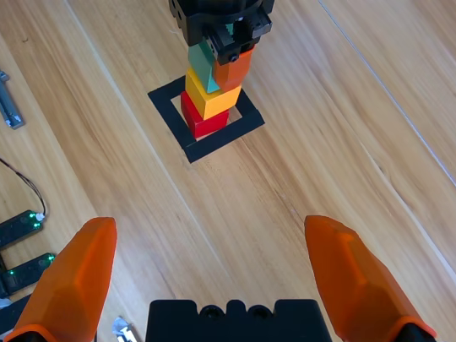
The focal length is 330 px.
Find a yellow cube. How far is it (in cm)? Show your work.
Location: (210, 105)
Opposite edges: (186, 89), (233, 106)
Size in the image = √((233 - 186)² + (106 - 89)²) = 50 px
Physical size ≈ 5.1 cm
Distance = focal length × physical size / size in the image = 330 × 5.1 / 50 = 33.7 cm
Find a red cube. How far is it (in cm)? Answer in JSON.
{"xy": [201, 127], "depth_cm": 36.4}
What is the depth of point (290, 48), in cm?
41.2
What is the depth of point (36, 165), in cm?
37.6
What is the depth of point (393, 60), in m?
0.413
